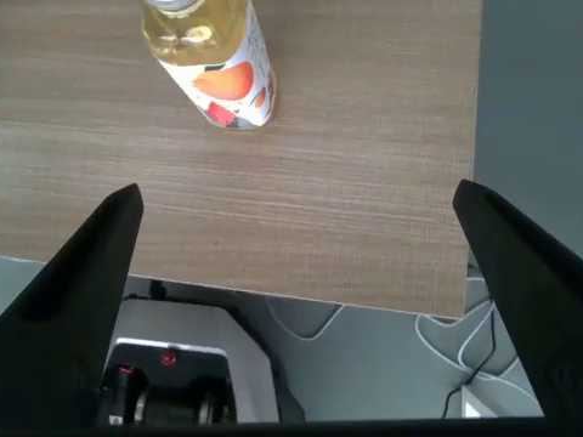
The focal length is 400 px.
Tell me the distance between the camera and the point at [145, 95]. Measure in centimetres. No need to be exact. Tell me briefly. It's about 38 centimetres away.
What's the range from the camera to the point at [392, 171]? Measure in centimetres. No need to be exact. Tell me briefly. Around 36 centimetres.
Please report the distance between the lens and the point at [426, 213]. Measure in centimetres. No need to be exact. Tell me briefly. The depth is 35 centimetres.
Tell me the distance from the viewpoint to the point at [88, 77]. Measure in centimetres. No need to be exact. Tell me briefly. I'd say 39 centimetres.
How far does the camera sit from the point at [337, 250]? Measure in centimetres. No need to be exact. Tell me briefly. That's 35 centimetres.
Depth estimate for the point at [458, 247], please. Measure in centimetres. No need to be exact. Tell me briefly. It's 35 centimetres away.
